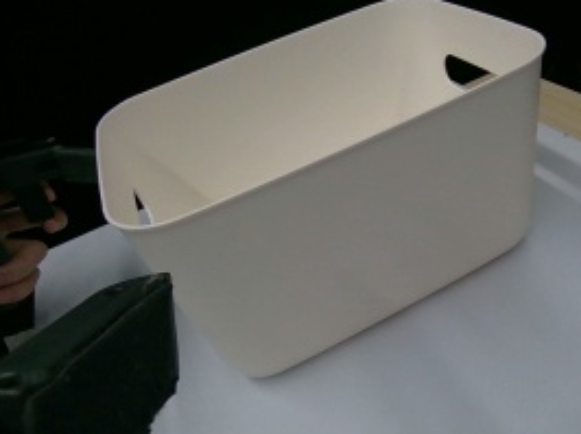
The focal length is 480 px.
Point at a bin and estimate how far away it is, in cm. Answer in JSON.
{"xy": [317, 171], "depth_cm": 22.7}
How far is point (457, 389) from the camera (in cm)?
28.5
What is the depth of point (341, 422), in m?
0.285
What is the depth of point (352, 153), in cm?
23.0
